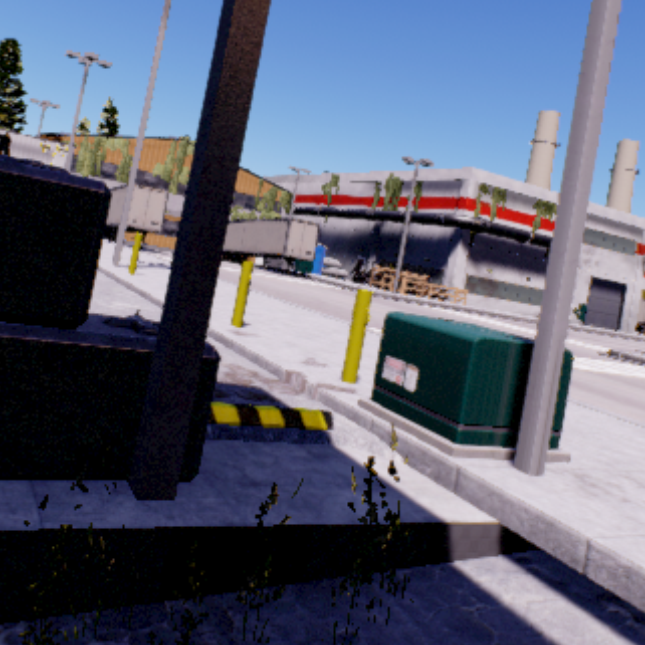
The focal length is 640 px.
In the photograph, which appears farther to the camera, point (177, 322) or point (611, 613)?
point (611, 613)

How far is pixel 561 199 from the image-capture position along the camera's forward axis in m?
5.90

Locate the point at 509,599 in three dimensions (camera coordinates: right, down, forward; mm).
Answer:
(1230, 1813, 4873)

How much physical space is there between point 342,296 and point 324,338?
71.3 feet

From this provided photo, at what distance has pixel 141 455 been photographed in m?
4.32

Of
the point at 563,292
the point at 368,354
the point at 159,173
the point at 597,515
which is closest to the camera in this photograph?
the point at 597,515

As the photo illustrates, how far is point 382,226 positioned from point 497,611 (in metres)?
58.2

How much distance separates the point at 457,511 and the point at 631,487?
1.97 m

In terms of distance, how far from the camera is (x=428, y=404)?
6.50 m

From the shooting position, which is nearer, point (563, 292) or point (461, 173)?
point (563, 292)

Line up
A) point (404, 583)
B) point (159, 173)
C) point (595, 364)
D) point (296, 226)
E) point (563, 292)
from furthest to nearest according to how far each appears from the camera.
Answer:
point (159, 173) > point (296, 226) > point (595, 364) > point (563, 292) > point (404, 583)

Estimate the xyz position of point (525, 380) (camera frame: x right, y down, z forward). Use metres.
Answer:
(1.89, 0.49, 6.47)

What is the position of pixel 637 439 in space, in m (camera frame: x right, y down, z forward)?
(3.95, 1.37, 8.94)

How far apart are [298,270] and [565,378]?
159 feet

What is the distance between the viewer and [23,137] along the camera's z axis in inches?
1252

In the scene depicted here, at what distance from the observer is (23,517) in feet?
12.2

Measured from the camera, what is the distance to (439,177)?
180ft

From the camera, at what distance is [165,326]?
13.9 ft

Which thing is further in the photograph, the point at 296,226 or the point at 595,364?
the point at 296,226

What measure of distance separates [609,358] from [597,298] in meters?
38.1

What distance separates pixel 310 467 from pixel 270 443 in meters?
0.57

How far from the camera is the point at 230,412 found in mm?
6075

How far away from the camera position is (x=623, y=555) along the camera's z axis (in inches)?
182
